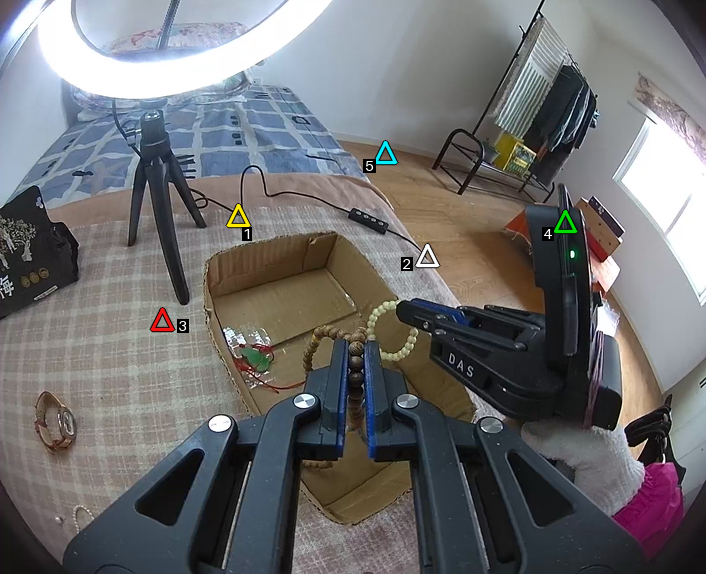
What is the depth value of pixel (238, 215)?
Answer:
I'd say 376 mm.
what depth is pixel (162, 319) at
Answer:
Approximately 238 mm.
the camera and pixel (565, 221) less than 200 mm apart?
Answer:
yes
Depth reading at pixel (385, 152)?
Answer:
About 1686 mm.
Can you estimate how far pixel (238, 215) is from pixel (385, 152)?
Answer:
Around 1558 mm, point to point.
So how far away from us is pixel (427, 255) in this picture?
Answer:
It's 1047 mm away.
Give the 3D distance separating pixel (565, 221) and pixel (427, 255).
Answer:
About 978 mm, straight-line.
